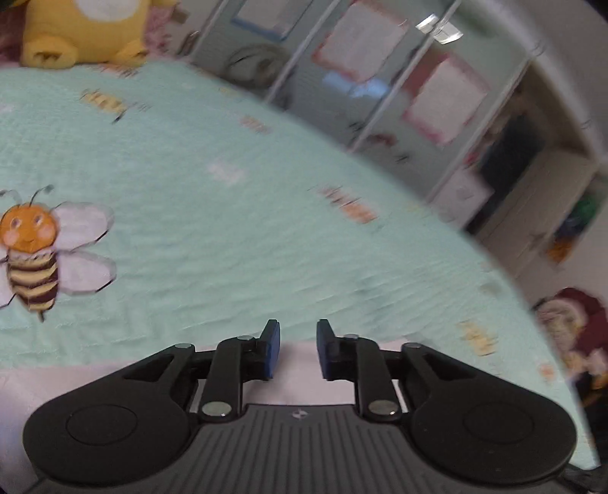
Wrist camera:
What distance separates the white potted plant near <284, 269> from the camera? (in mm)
white potted plant not found
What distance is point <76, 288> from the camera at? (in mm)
around 125 millimetres
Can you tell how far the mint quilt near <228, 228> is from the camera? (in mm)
around 252 millimetres
